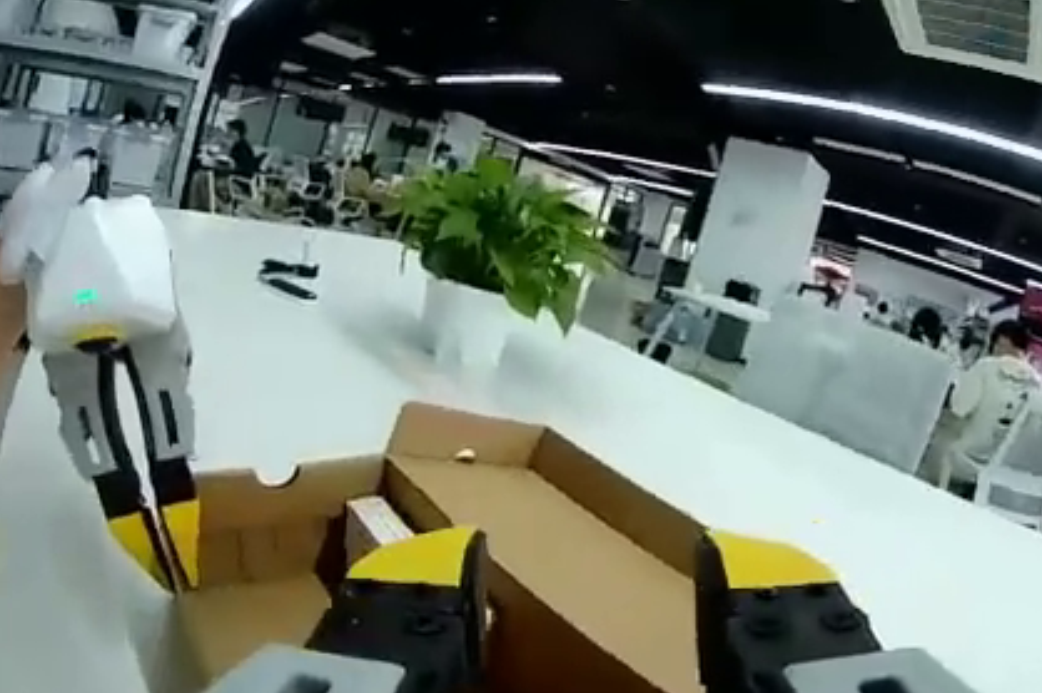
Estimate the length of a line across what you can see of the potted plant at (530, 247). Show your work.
True size ≈ 26.1 cm
Edge pixels: (433, 274), (599, 229)
Apparent size = √((599 - 433)² + (274 - 229)²) = 172 px
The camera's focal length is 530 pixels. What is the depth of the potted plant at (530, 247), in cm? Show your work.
Depth = focal length × true size / apparent size = 530 × 26.1 / 172 = 80.4 cm
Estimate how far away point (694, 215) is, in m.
5.17
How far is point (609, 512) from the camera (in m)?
0.38
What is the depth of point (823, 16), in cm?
243.2
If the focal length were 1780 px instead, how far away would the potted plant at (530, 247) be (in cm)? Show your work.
Depth = focal length × true size / apparent size = 1780 × 26.1 / 172 = 270.1 cm
